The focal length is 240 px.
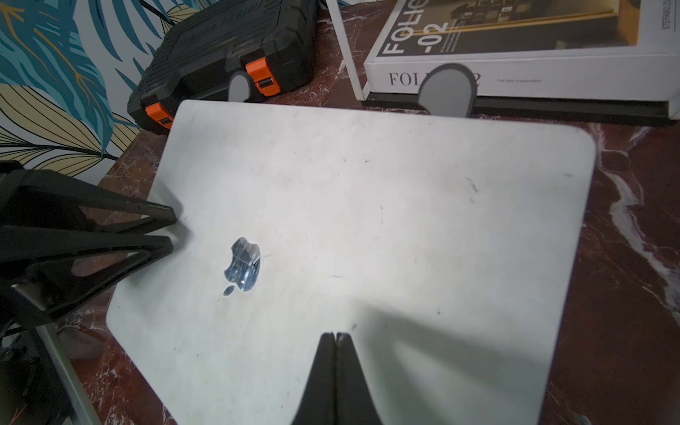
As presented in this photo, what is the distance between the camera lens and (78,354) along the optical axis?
327mm

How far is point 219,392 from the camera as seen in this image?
142 millimetres

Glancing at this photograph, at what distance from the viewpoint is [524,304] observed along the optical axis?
3.54 inches

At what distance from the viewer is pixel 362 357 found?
0.11m

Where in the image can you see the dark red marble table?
(633, 293)

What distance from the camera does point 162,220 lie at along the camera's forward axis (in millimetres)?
198

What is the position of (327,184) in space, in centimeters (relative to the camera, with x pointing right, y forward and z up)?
(-0.4, 14.2, 1.4)

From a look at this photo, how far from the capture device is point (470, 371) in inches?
3.63

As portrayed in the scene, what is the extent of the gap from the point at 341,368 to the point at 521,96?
0.30 m

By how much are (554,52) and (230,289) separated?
32.2 centimetres

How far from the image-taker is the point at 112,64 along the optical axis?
539 mm

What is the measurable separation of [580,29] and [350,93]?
0.24 m

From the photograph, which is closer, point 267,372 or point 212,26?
point 267,372

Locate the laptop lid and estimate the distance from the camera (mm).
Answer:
(368, 221), 125 mm

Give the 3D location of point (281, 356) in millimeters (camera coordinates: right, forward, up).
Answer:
(-28, 128, -74)

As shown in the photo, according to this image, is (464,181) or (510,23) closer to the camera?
(464,181)

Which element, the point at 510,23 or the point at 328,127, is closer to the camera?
the point at 328,127

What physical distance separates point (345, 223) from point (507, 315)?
3.09 inches

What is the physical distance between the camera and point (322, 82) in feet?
1.30
